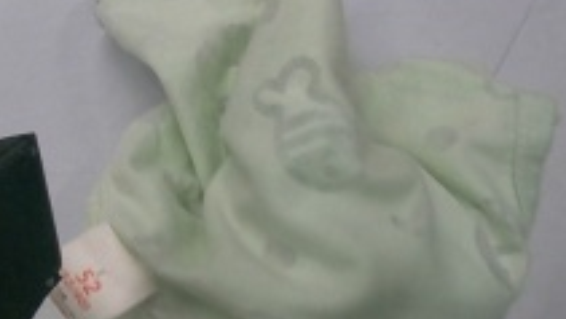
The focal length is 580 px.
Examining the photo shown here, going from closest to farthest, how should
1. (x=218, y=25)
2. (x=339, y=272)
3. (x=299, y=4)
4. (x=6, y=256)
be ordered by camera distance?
1. (x=6, y=256)
2. (x=339, y=272)
3. (x=299, y=4)
4. (x=218, y=25)

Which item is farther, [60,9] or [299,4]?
[60,9]

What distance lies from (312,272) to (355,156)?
2.8 cm

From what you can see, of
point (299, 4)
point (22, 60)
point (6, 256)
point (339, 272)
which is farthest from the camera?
point (22, 60)

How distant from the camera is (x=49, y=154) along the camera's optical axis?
0.18m

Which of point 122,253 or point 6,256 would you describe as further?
point 122,253

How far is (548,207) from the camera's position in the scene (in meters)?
0.18

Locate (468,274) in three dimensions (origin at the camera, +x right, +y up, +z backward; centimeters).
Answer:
(4.4, -2.8, -13.6)

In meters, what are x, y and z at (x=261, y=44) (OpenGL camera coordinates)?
(-0.005, 0.028, -0.144)

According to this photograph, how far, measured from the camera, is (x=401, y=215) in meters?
0.13

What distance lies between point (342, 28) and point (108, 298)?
0.275ft

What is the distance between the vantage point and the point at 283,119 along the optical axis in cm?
13.2

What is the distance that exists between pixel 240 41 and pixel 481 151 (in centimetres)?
7.1

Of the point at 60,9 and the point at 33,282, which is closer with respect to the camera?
the point at 33,282

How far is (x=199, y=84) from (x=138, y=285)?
0.06m

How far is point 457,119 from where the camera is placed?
0.16m

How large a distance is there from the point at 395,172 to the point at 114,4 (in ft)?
0.32

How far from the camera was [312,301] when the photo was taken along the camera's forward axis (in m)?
0.12

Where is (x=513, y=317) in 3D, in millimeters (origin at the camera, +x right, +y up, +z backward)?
(69, -47, -167)

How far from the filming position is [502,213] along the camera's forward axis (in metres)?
0.15

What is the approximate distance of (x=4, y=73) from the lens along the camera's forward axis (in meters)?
0.20

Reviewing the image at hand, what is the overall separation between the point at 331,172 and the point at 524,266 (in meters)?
0.06

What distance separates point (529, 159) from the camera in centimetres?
15.7
